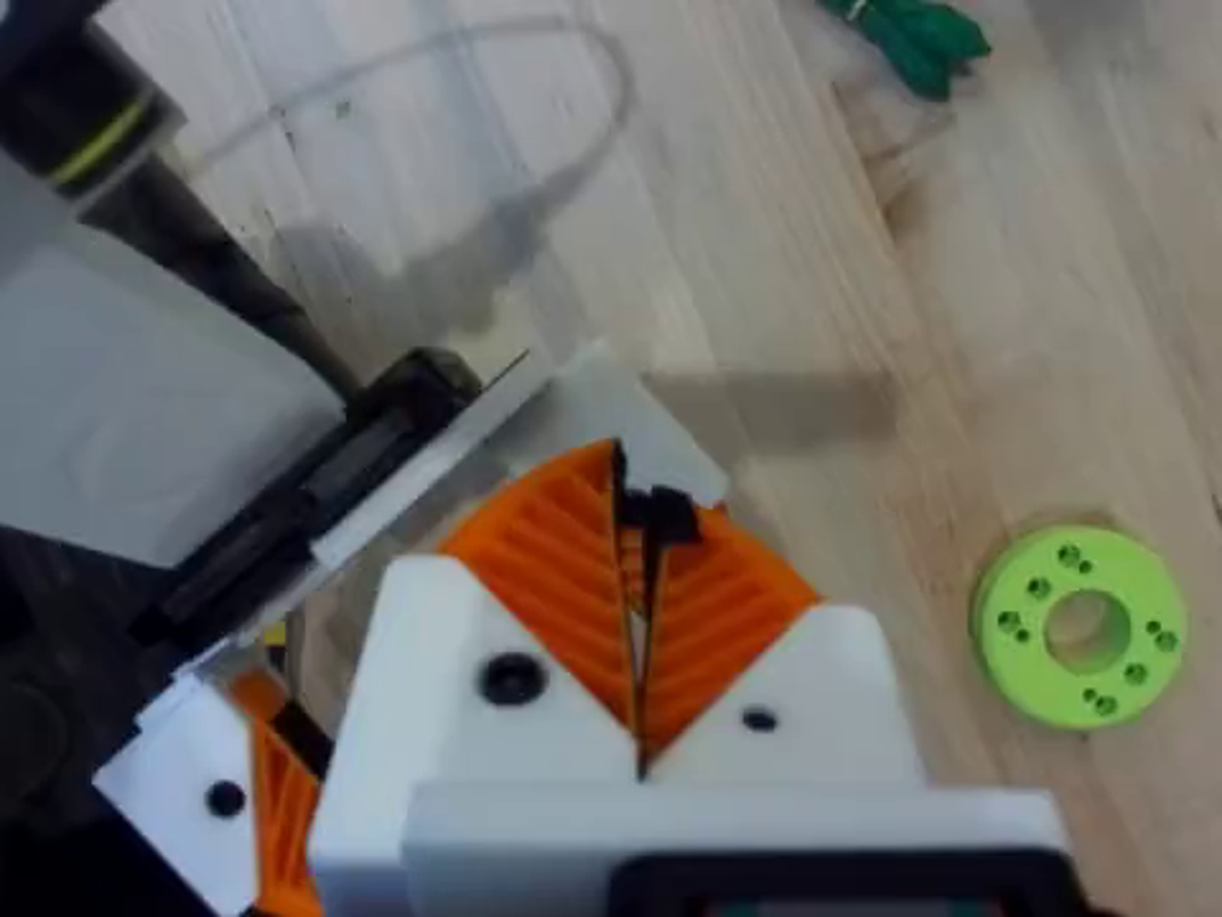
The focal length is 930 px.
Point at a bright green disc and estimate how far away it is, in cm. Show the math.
Pixel: (1083, 683)
Endpoints: (1006, 551), (1154, 699)
Apparent size = √((1154 - 1006)² + (699 - 551)²) = 209 px
Physical size ≈ 9.1 cm
Depth = focal length · physical size / apparent size = 930 · 9.1 / 209 = 40.5 cm
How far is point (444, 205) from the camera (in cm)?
40.9
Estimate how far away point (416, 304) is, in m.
0.412
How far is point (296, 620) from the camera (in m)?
0.421
